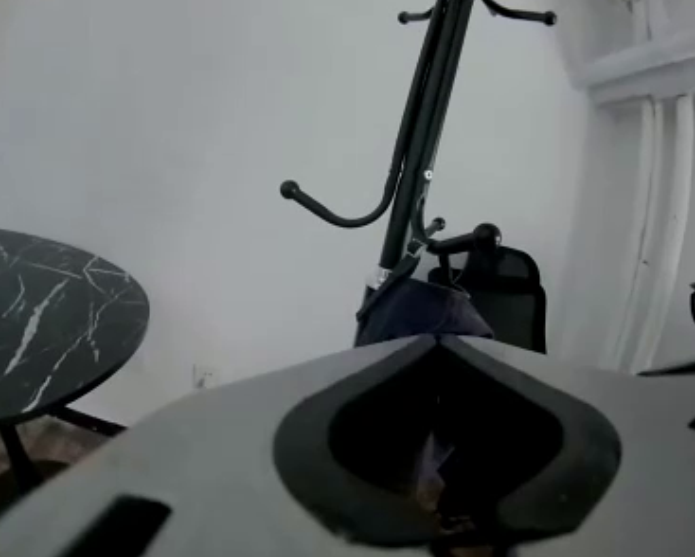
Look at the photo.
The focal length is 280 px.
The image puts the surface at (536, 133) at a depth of 97.4 cm.
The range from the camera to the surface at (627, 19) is 71.5 cm.
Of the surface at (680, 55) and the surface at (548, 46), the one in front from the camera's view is the surface at (680, 55).
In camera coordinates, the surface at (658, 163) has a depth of 76.6 cm.
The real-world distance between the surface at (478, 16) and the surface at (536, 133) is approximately 60.5 cm.
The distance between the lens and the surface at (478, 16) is 76.2 cm.
